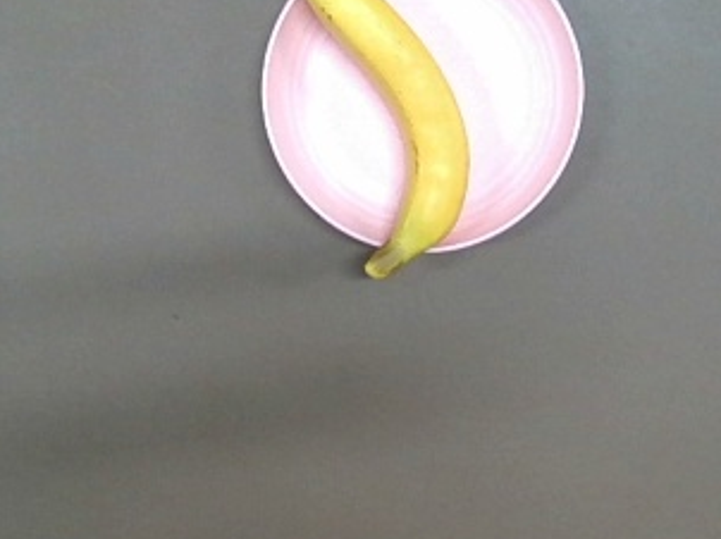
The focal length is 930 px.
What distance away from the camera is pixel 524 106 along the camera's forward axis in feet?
1.864

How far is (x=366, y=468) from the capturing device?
0.632m

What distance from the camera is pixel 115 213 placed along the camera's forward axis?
61.5 centimetres

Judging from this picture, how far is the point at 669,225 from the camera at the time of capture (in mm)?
586

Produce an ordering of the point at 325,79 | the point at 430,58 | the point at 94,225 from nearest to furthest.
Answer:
the point at 430,58 < the point at 325,79 < the point at 94,225

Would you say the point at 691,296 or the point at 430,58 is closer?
the point at 430,58

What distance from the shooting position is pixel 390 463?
2.067ft

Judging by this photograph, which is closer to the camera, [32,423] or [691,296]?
[691,296]

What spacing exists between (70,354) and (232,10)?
25.2cm

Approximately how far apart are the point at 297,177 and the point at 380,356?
132mm

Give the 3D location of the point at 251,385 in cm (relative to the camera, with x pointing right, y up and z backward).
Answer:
(-7.2, -7.8, -62.8)

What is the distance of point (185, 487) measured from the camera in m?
0.645

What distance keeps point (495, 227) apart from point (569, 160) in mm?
67

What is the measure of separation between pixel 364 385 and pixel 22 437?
0.238 metres

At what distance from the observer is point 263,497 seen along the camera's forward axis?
64.2 centimetres

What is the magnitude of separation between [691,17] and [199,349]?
383mm

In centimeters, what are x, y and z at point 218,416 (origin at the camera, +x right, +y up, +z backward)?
(-9.5, -9.9, -63.4)

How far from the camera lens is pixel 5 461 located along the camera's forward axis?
2.140 ft

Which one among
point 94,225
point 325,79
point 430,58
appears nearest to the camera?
point 430,58

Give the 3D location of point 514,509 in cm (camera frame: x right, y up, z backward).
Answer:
(10.6, -16.4, -62.8)

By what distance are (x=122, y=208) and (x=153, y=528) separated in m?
0.223

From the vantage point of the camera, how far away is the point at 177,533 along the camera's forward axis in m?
0.651

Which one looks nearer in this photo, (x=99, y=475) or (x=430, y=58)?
(x=430, y=58)
